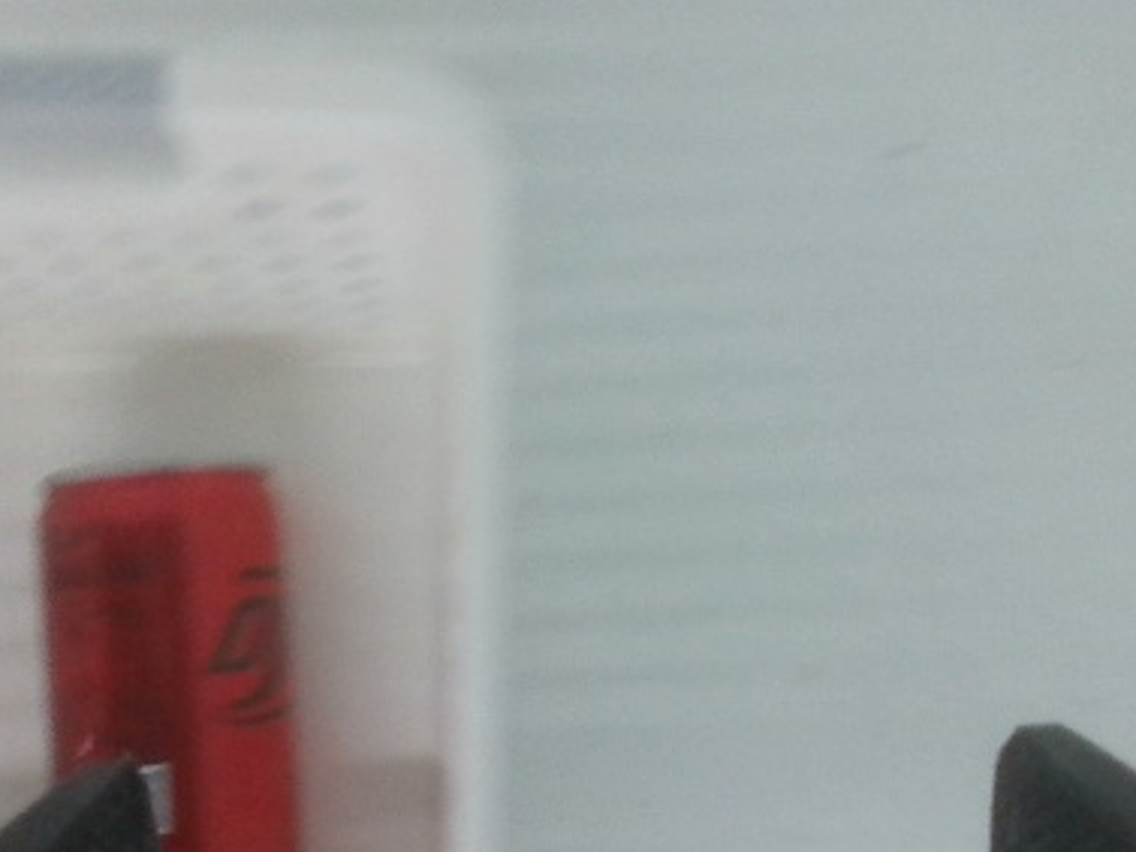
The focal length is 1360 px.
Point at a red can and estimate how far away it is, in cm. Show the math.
Pixel: (170, 724)
Edges: (52, 766), (295, 751)
Span in pixels = sqrt((295 - 52)^2 + (766 - 751)^2) = 243 px
True span ≈ 5.0 cm
Depth = focal length * true span / span in pixels = 1360 * 5.0 / 243 = 28.0 cm
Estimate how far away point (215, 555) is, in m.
0.291
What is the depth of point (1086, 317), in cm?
37.6
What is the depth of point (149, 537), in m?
0.288
